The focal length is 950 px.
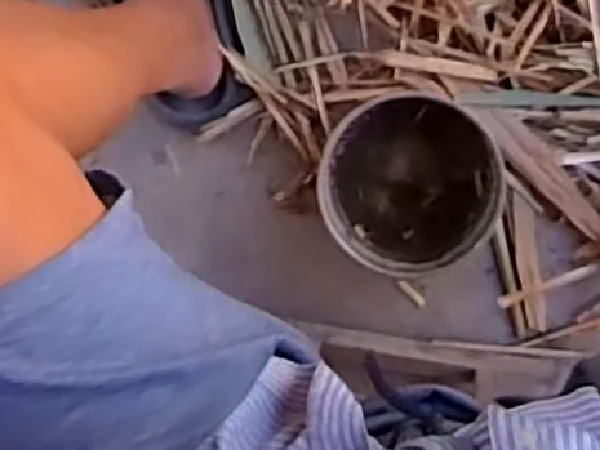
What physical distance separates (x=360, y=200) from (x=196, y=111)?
6.73 inches

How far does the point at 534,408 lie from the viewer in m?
0.525

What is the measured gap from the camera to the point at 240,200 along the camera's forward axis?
0.919 m

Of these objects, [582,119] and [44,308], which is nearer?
[44,308]

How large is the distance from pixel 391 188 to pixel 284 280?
0.141 m

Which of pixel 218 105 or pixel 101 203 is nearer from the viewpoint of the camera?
pixel 101 203

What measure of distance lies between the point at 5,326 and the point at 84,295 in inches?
1.65

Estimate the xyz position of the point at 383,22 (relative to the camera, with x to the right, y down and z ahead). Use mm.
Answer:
(76, -183, 845)

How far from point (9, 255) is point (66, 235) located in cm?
3.9

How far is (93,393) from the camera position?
499 millimetres

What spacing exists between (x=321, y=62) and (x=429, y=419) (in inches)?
17.00

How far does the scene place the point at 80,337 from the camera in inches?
19.62

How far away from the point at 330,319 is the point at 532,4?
0.355m

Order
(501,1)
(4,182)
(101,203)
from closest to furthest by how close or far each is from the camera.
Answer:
(4,182), (101,203), (501,1)

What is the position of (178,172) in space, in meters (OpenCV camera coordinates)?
(-0.113, -0.051, 0.916)

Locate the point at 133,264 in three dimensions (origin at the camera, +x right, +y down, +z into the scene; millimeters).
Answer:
(-91, 22, 541)

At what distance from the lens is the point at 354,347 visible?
899 mm

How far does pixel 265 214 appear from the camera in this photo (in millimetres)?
919

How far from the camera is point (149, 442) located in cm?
51.8

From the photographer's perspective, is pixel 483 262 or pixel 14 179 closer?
pixel 14 179

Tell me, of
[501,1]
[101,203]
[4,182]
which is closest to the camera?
[4,182]

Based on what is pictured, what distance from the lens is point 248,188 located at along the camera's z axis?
91.5cm

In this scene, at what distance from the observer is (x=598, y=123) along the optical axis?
2.824 ft
